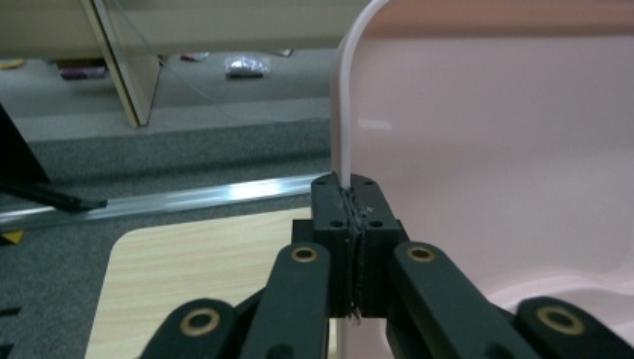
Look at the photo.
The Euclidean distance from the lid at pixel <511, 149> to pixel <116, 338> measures 0.327 m.
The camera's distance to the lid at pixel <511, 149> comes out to 0.185 m.
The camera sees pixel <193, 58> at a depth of 1.948 m.
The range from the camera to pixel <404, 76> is 0.164 m.
